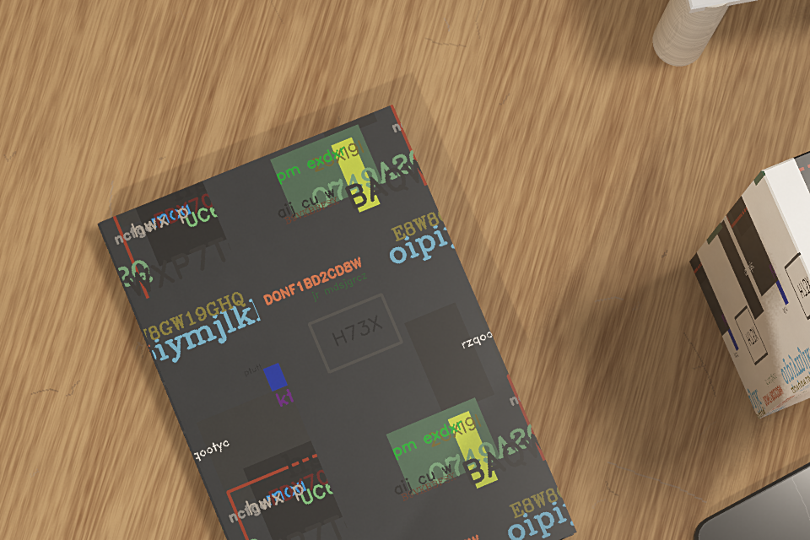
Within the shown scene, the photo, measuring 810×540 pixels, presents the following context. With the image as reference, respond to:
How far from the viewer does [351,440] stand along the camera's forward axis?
48.92 inches

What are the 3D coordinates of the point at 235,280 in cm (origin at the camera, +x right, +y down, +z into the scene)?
(-7.6, 0.5, 125.3)

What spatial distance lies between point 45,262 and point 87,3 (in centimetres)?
12.3

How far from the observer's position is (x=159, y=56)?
4.214ft

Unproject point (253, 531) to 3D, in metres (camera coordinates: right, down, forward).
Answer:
(-0.067, 0.116, 1.234)

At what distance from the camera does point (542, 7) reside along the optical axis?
1296mm

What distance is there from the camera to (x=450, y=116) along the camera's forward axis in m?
1.28

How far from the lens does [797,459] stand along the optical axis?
1.26m

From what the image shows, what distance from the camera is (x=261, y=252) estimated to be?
4.120 feet

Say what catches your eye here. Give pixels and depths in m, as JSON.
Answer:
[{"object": "book", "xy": [332, 350], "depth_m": 1.249}]

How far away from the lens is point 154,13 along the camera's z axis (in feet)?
4.22

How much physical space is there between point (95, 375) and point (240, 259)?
0.08m

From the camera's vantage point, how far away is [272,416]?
1243mm

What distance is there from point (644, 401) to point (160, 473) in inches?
8.74

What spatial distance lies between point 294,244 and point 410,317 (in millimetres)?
62
